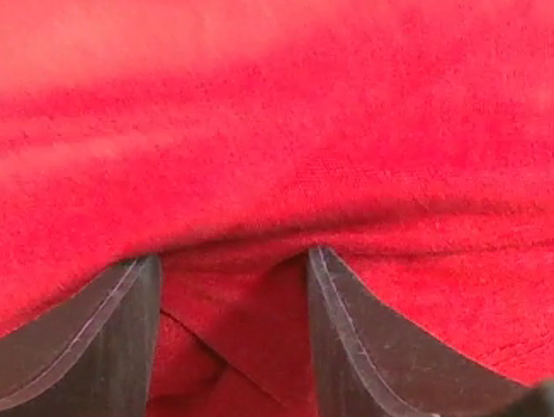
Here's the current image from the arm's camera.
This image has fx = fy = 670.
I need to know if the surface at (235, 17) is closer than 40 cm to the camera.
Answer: Yes.
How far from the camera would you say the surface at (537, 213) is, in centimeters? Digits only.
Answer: 17.4
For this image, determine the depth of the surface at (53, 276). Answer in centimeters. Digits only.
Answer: 14.2
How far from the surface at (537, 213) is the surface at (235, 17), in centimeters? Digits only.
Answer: 9.2
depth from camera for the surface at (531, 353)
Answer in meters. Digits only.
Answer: 0.179
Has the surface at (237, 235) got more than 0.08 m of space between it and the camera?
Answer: Yes.
